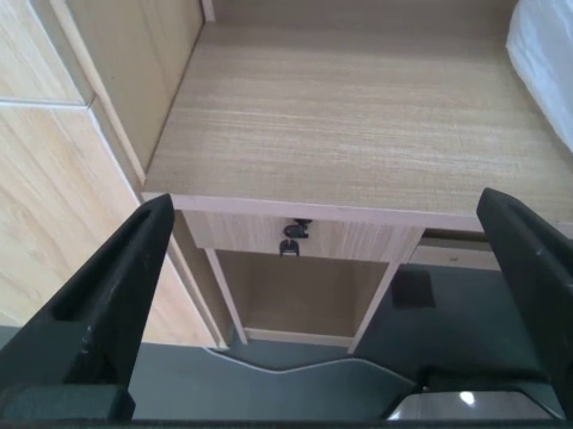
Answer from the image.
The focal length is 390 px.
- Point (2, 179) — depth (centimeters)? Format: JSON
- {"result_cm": 41.0}
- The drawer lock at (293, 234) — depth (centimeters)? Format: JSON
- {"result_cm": 44.5}
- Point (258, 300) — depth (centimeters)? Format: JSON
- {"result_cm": 95.1}
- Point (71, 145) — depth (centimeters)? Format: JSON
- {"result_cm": 35.8}
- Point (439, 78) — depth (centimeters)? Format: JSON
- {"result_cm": 51.6}
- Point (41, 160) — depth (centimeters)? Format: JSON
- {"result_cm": 37.8}
